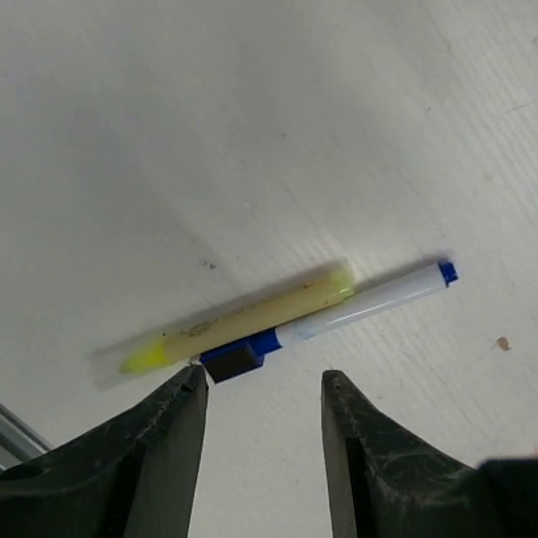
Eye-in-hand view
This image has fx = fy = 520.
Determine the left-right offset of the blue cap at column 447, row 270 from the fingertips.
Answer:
right: 7 cm
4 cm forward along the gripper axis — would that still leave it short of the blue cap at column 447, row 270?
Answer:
yes
